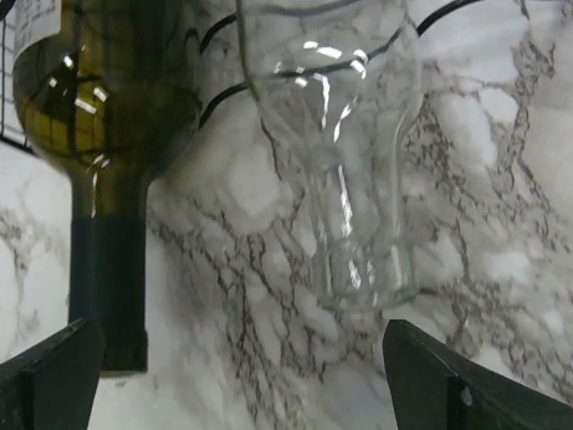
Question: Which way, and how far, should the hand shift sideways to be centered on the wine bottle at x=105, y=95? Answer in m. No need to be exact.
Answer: 0.05 metres to the left

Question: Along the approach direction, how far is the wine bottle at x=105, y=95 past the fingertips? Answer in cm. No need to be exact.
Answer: approx. 9 centimetres

